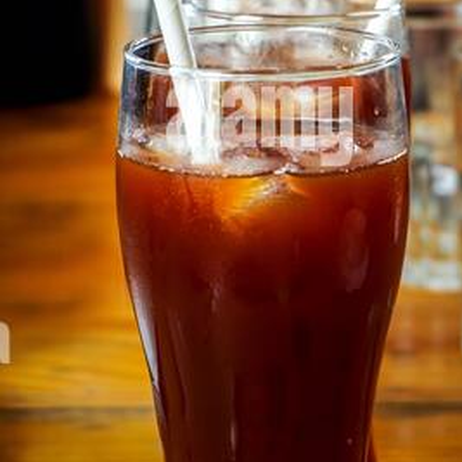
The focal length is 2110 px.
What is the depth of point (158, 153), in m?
0.624
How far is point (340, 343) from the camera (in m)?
0.632
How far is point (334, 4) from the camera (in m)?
0.794
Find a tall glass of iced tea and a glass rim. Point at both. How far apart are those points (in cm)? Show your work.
Tall glass of iced tea: pixel (263, 253), depth ≈ 61.7 cm
Glass rim: pixel (265, 77), depth ≈ 59.7 cm
Offset across the image ≈ 5.1 cm
Depth offset = 61.7 - 59.7 = 2.0 cm
Straight-line distance = √(offset across the image² + depth offset²) = √(5.1² + 2.0²) = 5.5 cm
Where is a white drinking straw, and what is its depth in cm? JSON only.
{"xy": [182, 59], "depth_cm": 61.3}
